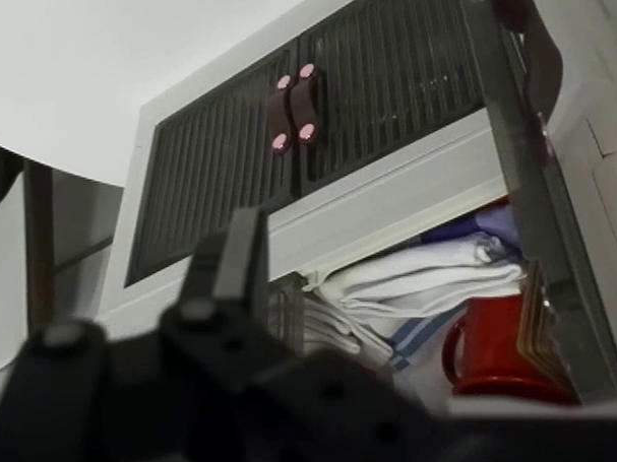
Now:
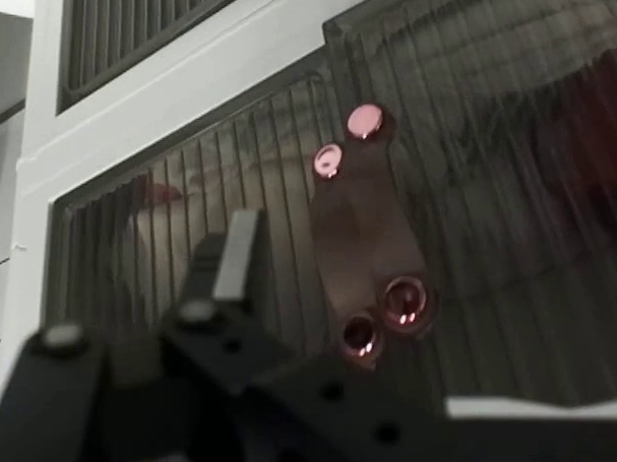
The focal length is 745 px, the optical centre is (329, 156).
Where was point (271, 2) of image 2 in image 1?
hidden
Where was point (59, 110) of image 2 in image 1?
[127, 282]
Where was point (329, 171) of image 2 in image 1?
hidden
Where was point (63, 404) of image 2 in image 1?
on the gripper
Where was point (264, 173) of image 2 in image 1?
hidden
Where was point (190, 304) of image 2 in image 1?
on the gripper
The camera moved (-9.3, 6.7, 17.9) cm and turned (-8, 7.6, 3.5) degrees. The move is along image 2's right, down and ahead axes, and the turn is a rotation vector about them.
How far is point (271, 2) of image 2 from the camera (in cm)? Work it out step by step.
Same point in image 1: hidden, so can't triangulate
Depth by eye ≈ 40.1 cm
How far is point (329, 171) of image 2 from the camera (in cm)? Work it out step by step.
Same point in image 1: hidden, so can't triangulate
Depth by eye ≈ 31.7 cm
